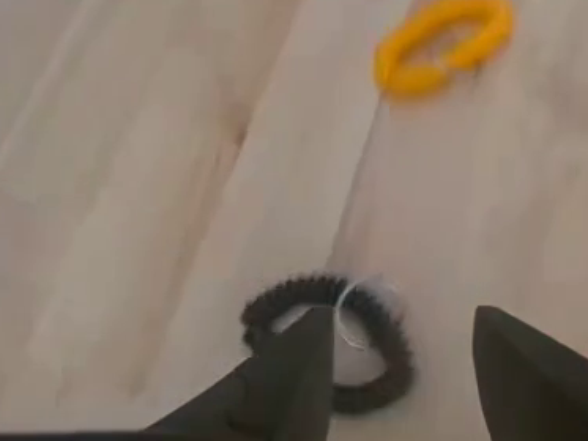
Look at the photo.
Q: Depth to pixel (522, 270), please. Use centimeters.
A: 17.0cm.
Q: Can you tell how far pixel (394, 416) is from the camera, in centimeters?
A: 16.2cm.
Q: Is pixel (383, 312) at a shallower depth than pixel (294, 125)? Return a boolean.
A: True
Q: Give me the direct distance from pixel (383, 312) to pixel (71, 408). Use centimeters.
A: 10.9cm.
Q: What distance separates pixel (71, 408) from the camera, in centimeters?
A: 17.7cm.
